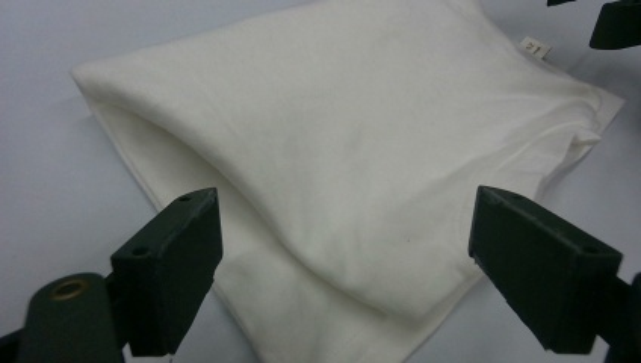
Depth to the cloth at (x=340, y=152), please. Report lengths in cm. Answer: 16.4 cm.
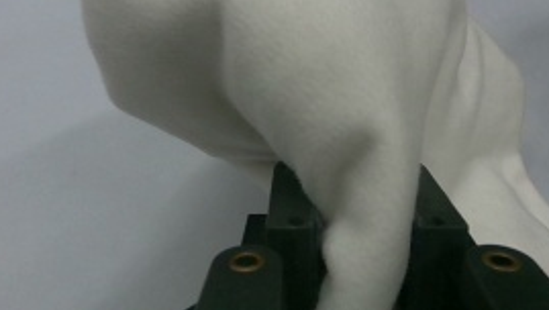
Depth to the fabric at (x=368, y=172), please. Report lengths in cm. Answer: 7.4 cm.
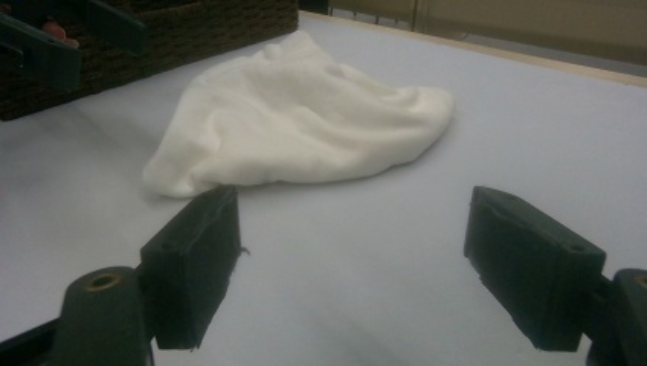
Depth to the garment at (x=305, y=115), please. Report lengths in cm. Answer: 24.1 cm.
